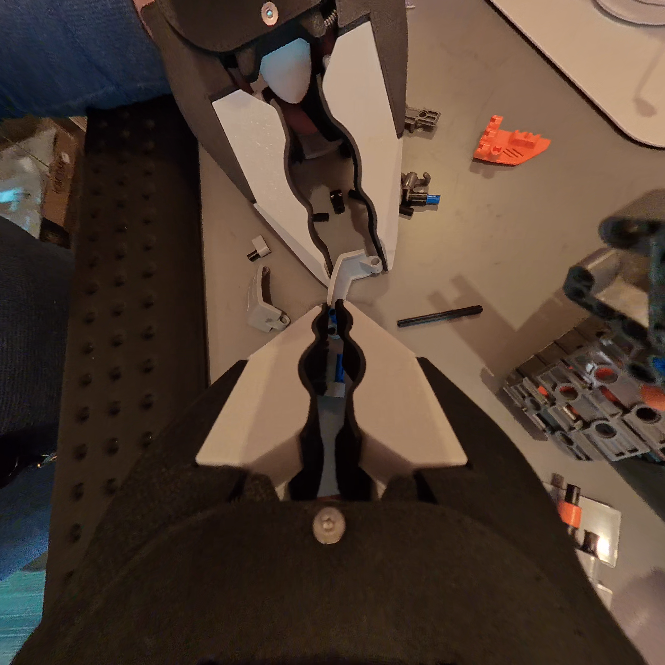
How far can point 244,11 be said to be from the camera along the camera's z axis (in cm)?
10.0

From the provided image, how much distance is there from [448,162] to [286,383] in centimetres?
18.9

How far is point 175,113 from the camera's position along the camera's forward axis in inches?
8.97

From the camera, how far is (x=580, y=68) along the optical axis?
0.18m

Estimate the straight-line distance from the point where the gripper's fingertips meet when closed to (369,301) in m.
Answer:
0.03

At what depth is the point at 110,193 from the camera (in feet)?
0.70

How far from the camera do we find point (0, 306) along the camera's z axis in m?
0.18

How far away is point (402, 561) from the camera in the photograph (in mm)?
45

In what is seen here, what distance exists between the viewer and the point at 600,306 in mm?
76

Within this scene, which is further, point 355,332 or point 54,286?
point 54,286

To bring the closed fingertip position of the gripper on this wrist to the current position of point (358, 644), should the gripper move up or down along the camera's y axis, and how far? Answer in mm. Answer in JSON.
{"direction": "down", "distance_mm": 57}

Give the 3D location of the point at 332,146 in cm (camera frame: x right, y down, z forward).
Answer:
(0.0, -13.8, 20.6)

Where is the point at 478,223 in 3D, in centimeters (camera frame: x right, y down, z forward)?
(9.1, -6.8, 17.4)

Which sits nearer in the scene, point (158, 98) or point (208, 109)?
point (208, 109)

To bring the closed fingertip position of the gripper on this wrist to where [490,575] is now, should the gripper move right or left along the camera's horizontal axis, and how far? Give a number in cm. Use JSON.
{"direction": "right", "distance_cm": 2.4}

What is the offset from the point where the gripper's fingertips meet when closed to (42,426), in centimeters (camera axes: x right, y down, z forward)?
(-19.7, 7.9, 3.7)

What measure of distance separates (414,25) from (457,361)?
268 mm

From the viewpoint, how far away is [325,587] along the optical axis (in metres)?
0.04

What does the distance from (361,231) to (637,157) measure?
164 mm

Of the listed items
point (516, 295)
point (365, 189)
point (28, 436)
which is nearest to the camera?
point (365, 189)

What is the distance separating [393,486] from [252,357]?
5.9 centimetres

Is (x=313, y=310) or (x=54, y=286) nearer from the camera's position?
(x=313, y=310)

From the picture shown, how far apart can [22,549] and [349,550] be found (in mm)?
304

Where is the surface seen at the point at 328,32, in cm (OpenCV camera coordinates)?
(-0.1, -12.1, 11.2)

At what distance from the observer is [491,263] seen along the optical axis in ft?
0.55

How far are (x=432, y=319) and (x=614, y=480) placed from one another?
0.11 m

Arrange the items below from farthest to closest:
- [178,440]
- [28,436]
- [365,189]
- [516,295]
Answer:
1. [28,436]
2. [516,295]
3. [365,189]
4. [178,440]
